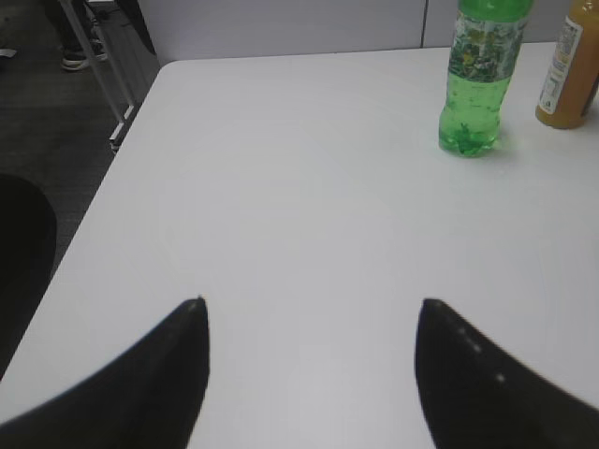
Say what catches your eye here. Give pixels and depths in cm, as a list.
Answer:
- sprite (478, 79): 40.1 cm

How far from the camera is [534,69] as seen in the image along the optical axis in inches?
22.65

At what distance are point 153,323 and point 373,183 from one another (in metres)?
0.235

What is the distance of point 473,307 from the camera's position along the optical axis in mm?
349

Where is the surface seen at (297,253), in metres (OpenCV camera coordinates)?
(-0.005, 0.036, 0.390)

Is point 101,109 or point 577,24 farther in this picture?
point 101,109

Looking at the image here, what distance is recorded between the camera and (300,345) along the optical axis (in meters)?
0.332

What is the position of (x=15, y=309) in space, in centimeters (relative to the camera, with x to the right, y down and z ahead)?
(-32.6, 11.1, 52.6)

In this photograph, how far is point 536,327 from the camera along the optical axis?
1.102 ft

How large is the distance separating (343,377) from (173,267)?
0.547 ft

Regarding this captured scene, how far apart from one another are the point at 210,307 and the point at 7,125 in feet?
5.740

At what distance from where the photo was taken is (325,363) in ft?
1.059

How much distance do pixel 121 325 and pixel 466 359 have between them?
31.6cm

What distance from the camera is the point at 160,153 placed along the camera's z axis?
491 mm

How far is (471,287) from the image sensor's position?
0.361 m

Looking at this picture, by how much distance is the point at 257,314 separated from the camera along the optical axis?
13.83 inches

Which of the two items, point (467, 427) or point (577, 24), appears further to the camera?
point (577, 24)
